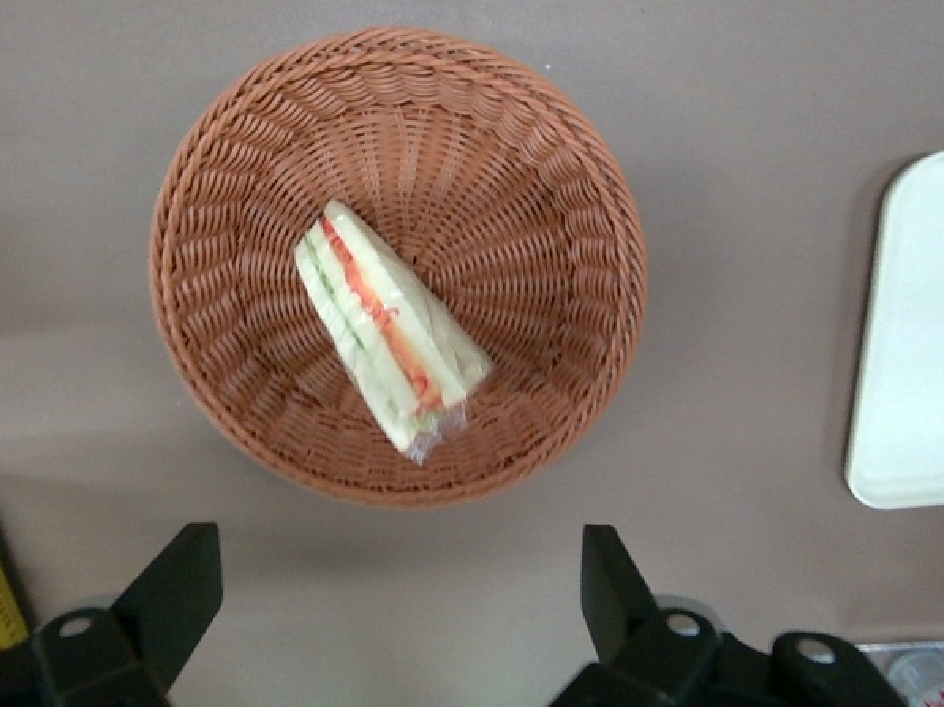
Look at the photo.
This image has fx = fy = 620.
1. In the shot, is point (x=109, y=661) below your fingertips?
Yes.
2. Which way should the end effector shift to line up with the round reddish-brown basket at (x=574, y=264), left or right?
Right.
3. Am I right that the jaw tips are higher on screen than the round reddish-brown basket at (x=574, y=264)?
No.
